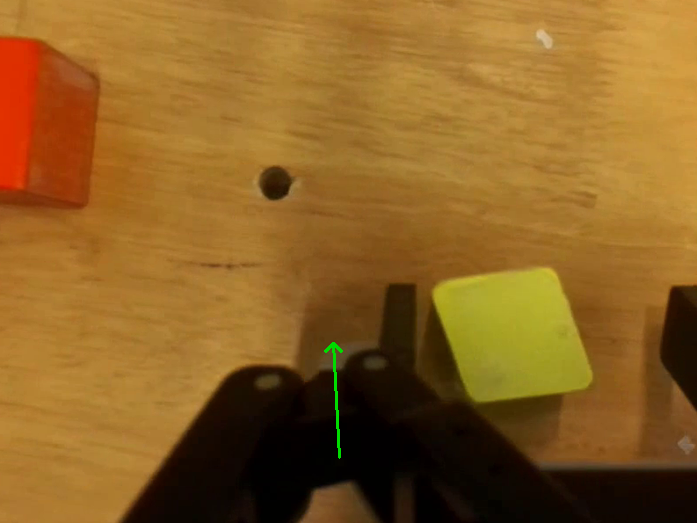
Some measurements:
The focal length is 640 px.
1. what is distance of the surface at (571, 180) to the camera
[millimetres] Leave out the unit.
199
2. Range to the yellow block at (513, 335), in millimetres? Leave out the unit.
178
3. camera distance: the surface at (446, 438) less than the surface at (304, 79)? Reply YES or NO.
YES.
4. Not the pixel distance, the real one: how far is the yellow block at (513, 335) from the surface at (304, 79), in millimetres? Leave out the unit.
107
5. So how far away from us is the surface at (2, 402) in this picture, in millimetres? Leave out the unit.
218
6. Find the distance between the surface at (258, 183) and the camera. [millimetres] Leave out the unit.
213
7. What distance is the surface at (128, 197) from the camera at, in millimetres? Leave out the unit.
218
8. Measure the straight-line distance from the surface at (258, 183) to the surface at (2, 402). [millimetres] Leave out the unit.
105
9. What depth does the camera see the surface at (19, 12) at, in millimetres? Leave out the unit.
231
